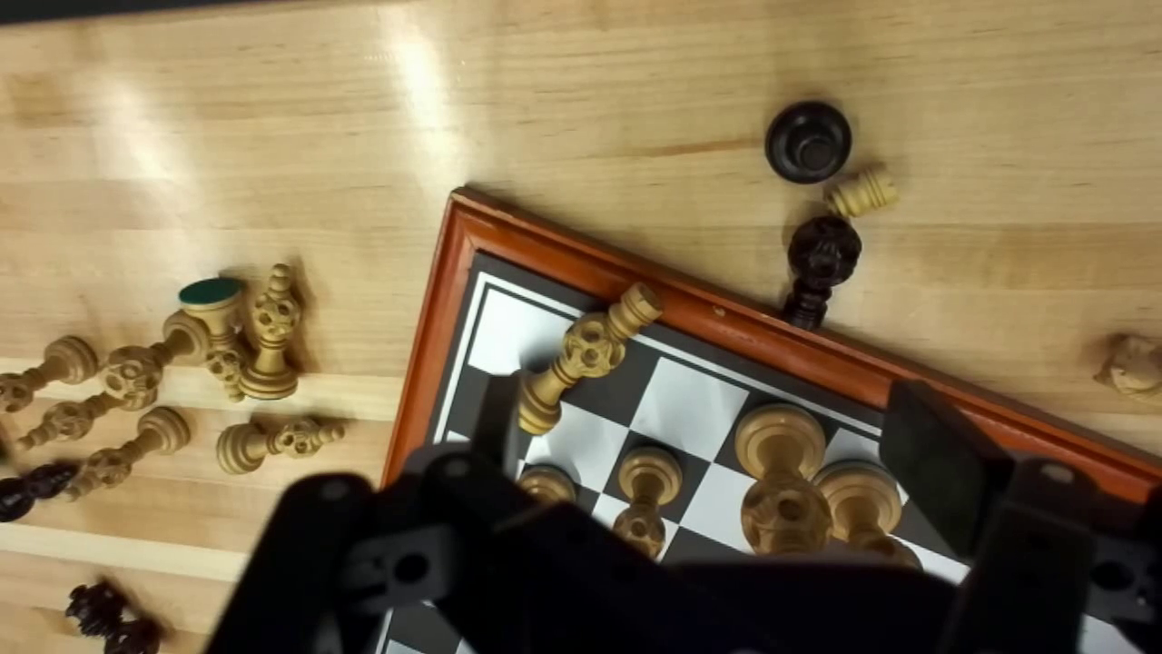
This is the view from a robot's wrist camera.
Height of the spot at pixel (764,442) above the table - 34 millimetres
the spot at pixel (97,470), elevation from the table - 51 millimetres
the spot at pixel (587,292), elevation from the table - 18 millimetres
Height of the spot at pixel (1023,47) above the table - 0 millimetres
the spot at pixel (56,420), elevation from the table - 50 millimetres
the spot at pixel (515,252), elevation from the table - 18 millimetres
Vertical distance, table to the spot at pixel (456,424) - 20 millimetres
